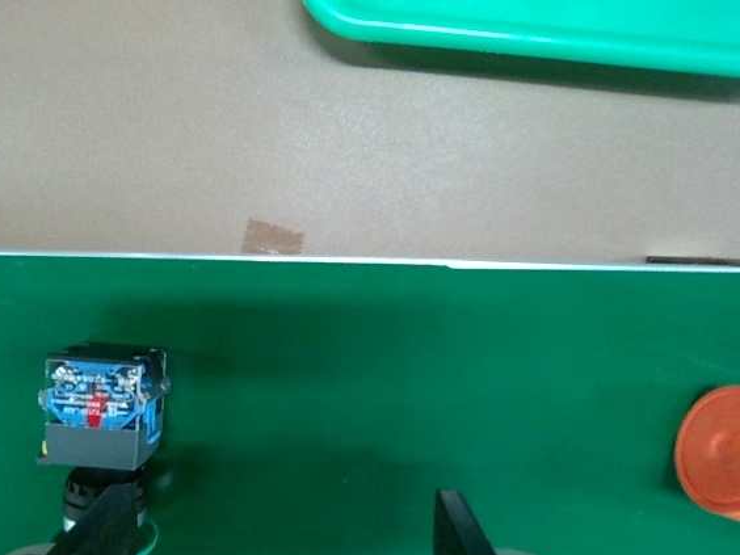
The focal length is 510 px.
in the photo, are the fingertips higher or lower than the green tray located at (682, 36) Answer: lower
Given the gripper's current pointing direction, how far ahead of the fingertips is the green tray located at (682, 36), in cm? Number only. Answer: 9.2
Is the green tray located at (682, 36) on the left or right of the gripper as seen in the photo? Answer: right
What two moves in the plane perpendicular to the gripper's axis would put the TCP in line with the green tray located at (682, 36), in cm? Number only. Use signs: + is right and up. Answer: [18.0, 18.2]
